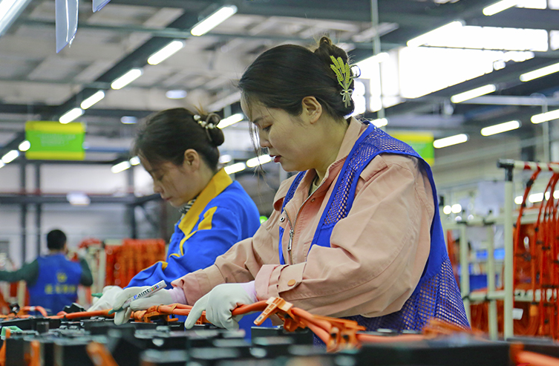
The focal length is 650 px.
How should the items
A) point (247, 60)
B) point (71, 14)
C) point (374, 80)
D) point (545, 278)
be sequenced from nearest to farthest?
point (71, 14) → point (545, 278) → point (374, 80) → point (247, 60)

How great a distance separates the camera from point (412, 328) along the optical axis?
1.42 meters

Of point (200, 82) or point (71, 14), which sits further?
point (200, 82)

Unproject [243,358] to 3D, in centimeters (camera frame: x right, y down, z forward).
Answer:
(-4, 18, 65)

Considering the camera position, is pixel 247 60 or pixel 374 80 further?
pixel 247 60

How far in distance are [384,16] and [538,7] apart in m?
2.49

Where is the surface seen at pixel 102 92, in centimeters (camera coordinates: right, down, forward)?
(-331, -170, 1233)

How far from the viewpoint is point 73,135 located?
12091 millimetres

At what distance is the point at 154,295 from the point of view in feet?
5.68

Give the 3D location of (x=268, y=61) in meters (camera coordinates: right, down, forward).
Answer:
(-0.03, -0.32, 1.70)

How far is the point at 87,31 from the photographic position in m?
12.7

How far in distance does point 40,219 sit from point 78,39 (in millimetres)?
10107

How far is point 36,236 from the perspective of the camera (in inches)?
848

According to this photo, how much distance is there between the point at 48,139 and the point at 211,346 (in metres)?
12.1

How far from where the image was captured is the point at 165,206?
2245 cm

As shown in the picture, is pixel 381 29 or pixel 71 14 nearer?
pixel 71 14

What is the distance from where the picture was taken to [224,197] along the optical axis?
2.58 meters

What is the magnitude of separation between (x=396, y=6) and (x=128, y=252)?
5007 mm

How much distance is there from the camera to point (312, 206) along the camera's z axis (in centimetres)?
165

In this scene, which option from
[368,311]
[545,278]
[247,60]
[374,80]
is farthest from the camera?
[247,60]

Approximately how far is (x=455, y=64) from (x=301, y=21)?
3254 millimetres

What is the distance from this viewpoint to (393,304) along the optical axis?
53.6 inches

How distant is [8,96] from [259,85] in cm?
1629
